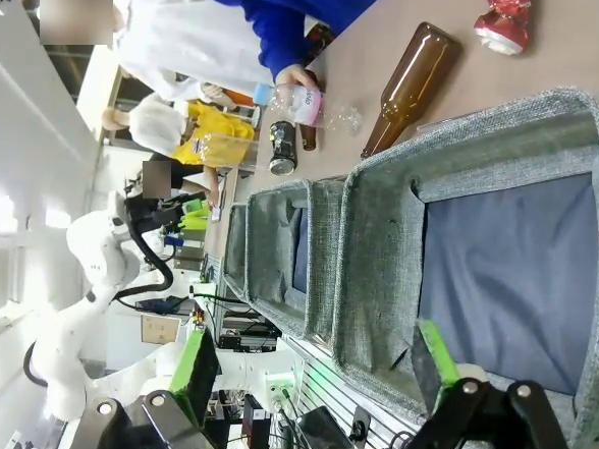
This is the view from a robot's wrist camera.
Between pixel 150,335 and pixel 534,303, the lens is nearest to pixel 534,303.
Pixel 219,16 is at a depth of 104.8 cm.
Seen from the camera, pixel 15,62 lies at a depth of 209.9 cm.
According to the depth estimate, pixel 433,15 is 40.8 cm from the camera.
